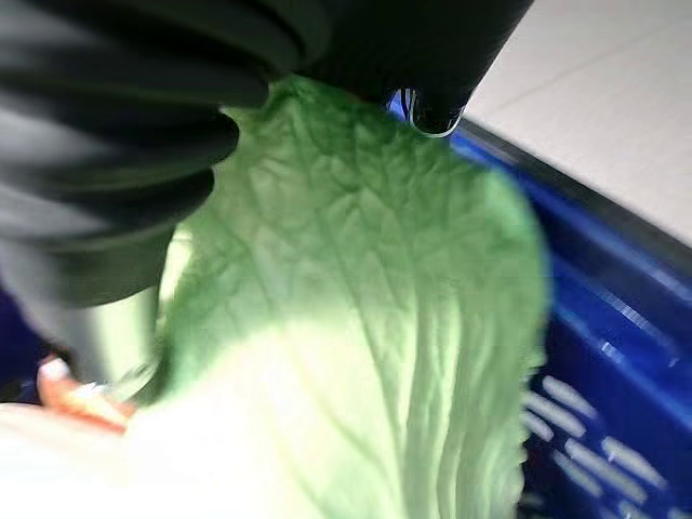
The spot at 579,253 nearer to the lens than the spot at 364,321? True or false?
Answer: false
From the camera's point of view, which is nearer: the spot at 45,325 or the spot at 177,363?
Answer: spot at 45,325
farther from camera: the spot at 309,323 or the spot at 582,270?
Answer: spot at 582,270
